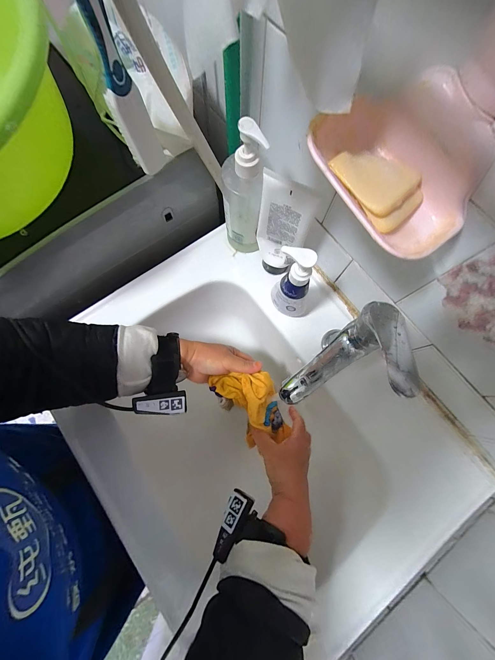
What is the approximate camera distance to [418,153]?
0.667 ft

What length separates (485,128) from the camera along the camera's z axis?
0.166 m

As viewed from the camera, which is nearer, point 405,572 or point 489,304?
point 489,304

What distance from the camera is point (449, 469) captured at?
0.395 metres

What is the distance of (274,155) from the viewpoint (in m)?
0.387

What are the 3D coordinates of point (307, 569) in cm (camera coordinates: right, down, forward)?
(6.0, 23.7, 25.2)

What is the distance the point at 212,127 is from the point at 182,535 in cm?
68.9

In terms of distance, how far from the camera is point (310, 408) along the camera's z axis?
1.626 feet

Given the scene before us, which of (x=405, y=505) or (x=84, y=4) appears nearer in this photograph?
(x=84, y=4)

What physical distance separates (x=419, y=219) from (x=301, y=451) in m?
0.299

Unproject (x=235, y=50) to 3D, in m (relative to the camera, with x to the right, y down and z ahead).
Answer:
(-0.013, -0.306, 0.278)

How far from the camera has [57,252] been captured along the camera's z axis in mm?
358

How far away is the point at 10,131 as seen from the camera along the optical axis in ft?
0.710

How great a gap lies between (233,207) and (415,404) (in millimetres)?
422

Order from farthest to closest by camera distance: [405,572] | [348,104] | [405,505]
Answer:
[405,505] → [405,572] → [348,104]

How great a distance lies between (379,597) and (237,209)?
0.569 m

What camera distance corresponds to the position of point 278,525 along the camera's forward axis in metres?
0.279

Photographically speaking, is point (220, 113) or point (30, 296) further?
point (220, 113)

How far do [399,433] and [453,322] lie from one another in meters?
0.227

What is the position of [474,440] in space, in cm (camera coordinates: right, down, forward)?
(33.9, 16.4, 37.9)

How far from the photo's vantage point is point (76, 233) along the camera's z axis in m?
0.353

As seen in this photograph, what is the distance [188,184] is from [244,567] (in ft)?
1.673

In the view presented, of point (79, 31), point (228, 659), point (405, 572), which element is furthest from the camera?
point (405, 572)
